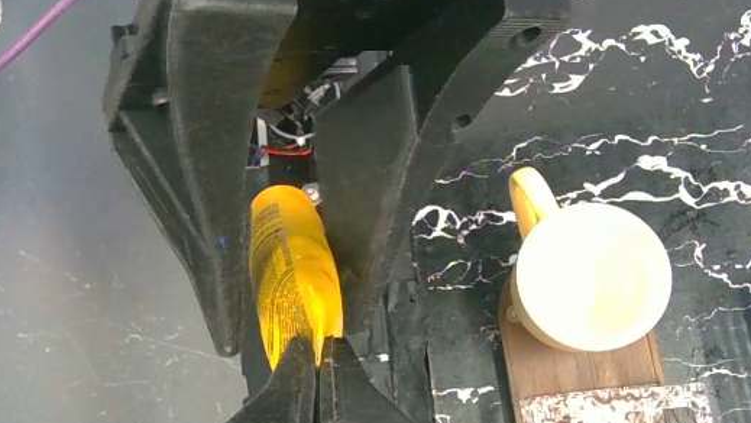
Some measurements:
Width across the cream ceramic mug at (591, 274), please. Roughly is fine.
Roughly 8 centimetres.
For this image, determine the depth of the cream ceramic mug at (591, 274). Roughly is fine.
Roughly 35 centimetres.
